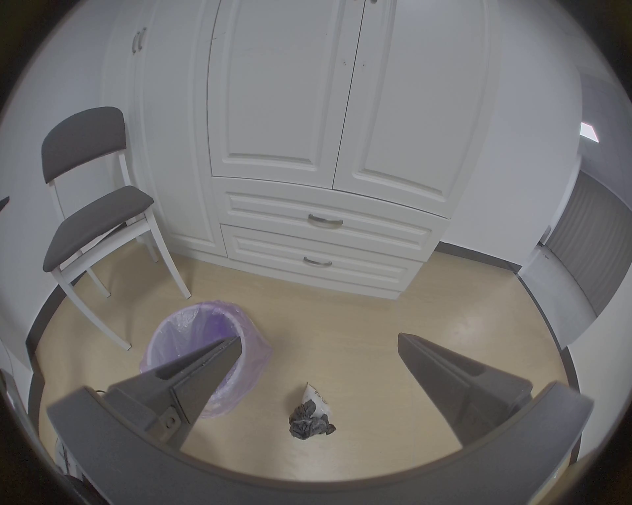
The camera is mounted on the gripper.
<question>Say the depth of the surface at <329, 142>. Answer in a sentence.</question>
<answer>I'd say 15.6 inches.</answer>
<question>Say the depth of the surface at <306, 365>. Answer in a sentence.</question>
<answer>I'd say 19.7 inches.</answer>
<question>Say the depth of the surface at <355, 112>. Answer in a sentence.</question>
<answer>I'd say 13.3 inches.</answer>
<question>Say the depth of the surface at <205, 180>. Answer in a sentence.</question>
<answer>I'd say 19.5 inches.</answer>
